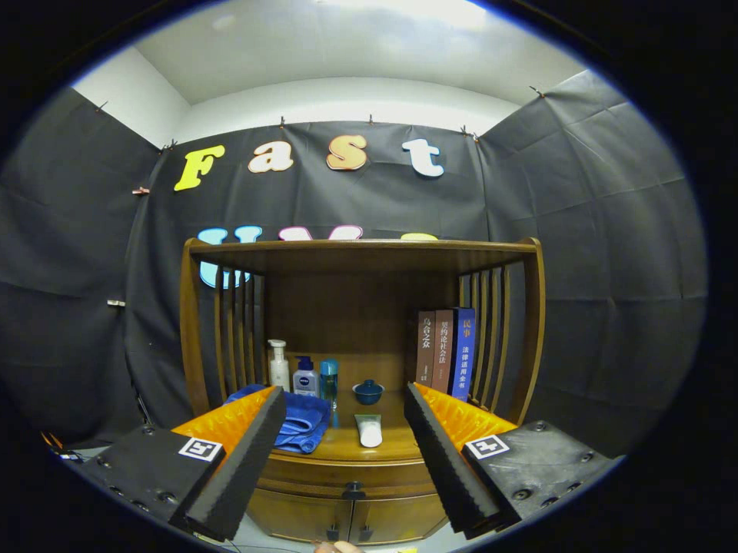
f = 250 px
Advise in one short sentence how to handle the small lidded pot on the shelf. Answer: Grip it gently around the body and keep it upright so the lid doesn't slip off.
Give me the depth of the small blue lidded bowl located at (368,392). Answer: 52.0 cm
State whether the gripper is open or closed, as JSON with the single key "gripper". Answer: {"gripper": "open"}
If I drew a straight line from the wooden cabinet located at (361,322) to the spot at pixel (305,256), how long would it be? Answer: 33.2 cm
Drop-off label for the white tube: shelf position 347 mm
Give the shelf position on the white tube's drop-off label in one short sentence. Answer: The label gives the shelf position as 347 mm.
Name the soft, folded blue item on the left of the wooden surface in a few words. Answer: A blue towel or cloth
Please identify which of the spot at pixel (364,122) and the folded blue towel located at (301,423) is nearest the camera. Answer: the folded blue towel located at (301,423)
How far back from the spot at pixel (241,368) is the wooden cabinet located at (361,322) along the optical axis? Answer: 18.4 cm
